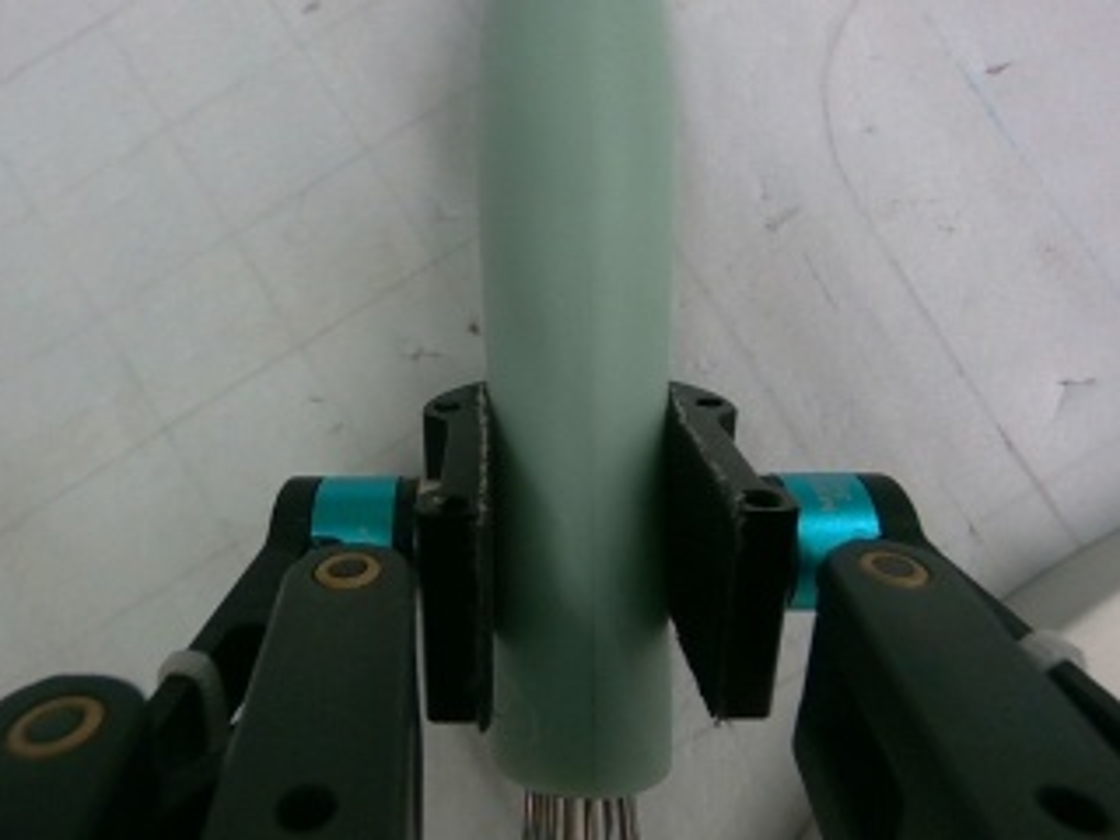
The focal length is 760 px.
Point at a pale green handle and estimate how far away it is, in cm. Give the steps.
Pixel: (579, 99)
Endpoints: (491, 398), (666, 398)
Size in the image = 666 - 491 = 175 px
Actual size: about 1.9 cm
Distance from the camera = focal length * actual size / size in the image = 760 * 1.9 / 175 = 8.3 cm
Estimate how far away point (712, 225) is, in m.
0.11
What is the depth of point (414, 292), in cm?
11.4
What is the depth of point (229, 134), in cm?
11.6
